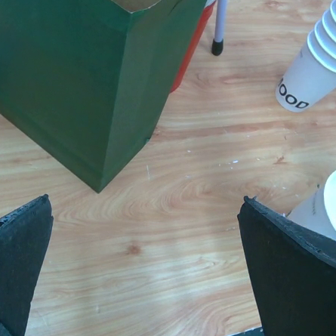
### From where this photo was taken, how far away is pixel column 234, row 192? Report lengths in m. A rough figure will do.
0.46 m

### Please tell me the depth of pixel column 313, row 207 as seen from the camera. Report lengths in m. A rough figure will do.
0.33 m

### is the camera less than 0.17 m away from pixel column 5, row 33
no

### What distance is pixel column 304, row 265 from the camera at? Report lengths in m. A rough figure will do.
0.09 m

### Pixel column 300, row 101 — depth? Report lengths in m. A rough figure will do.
0.53 m

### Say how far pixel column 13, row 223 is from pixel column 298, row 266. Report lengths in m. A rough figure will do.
0.09 m

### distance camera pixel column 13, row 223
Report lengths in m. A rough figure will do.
0.10 m

